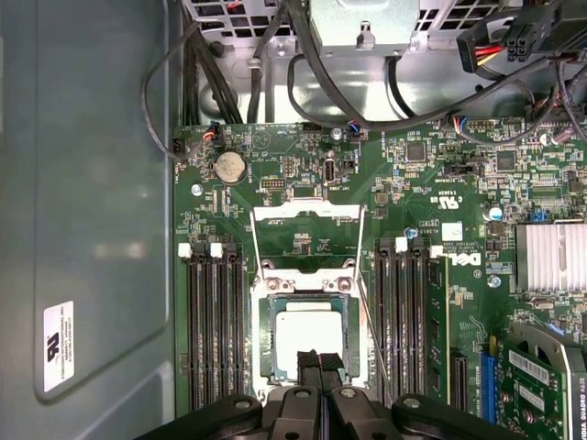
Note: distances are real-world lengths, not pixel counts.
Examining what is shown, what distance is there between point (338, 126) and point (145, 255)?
0.462 feet

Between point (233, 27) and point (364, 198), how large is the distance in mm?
143

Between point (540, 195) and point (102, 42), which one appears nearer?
point (102, 42)

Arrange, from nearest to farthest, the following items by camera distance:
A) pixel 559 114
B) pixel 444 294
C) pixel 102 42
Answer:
pixel 102 42, pixel 444 294, pixel 559 114

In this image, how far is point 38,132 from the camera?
0.409ft

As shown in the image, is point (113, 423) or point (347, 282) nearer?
point (113, 423)

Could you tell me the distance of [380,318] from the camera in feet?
0.771

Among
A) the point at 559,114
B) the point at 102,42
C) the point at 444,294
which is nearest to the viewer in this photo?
the point at 102,42

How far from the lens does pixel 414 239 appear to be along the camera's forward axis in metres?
0.220

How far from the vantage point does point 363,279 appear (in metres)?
0.238

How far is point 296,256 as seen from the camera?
24.1 centimetres

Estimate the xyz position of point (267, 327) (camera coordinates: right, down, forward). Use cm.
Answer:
(-1.7, 6.8, 23.9)

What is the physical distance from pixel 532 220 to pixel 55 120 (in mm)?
263

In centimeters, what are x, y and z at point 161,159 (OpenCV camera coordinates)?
(-8.5, -4.3, 23.4)

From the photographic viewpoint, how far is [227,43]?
258 mm

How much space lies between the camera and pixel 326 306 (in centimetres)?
23.2

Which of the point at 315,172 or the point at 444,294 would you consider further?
the point at 315,172

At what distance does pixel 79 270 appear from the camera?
14.9 cm

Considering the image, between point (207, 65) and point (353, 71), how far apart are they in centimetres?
10.3

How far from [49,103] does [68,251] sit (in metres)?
0.056

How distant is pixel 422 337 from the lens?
0.233 meters

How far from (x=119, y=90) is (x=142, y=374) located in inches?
6.07

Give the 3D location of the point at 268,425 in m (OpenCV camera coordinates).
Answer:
(-0.007, 0.056, 0.101)
